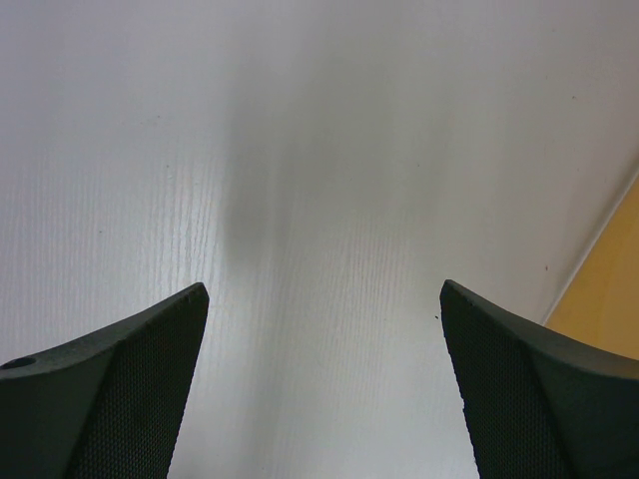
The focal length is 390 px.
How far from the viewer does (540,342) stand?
0.285 ft

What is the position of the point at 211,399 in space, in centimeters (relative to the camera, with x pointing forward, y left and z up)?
(28.6, 8.4, -11.6)

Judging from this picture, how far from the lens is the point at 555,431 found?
0.240ft

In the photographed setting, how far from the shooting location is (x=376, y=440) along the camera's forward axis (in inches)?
12.34

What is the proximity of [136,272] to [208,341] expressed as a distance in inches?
2.72

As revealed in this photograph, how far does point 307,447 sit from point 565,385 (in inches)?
10.87

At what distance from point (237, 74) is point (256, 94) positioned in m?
0.018

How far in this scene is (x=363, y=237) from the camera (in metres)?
0.292

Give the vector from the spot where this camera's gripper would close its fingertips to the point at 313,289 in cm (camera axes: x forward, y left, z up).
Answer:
(14.0, 0.7, -1.7)

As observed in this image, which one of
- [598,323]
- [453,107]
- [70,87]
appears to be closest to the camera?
[70,87]

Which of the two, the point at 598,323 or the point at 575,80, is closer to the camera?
the point at 575,80

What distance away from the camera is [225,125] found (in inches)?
10.43

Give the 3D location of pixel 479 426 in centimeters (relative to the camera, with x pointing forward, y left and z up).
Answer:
(11.0, -4.4, -5.3)

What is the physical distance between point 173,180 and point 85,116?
6.7cm

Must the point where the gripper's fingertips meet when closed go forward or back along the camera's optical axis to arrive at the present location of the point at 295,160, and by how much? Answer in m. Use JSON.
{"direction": "forward", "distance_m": 0.127}

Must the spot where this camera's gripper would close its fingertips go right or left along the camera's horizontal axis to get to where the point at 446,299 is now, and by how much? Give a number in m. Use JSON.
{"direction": "right", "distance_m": 0.045}

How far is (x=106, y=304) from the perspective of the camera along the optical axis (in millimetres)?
265

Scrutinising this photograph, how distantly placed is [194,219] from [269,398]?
0.144 meters

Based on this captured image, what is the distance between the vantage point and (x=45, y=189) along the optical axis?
0.250 metres

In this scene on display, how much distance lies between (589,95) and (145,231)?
0.355 metres

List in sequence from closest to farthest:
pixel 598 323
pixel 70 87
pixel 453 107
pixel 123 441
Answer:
1. pixel 123 441
2. pixel 70 87
3. pixel 453 107
4. pixel 598 323

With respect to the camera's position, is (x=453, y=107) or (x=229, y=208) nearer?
(x=229, y=208)

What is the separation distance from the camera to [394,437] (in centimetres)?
31.6

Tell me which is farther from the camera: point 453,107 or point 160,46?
point 453,107

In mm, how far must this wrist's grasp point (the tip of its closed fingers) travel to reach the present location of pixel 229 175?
150

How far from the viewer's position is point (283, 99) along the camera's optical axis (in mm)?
270

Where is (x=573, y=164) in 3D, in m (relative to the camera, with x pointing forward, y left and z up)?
(0.316, -0.203, 0.063)
